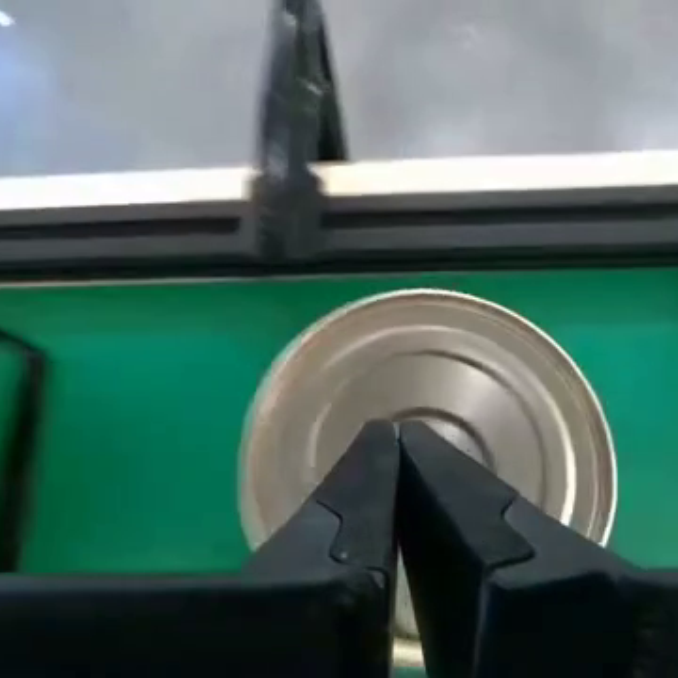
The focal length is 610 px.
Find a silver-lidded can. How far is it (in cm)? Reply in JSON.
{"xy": [430, 356], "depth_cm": 16.3}
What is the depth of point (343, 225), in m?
0.199
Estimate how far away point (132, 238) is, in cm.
20.6
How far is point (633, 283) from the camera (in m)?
0.194
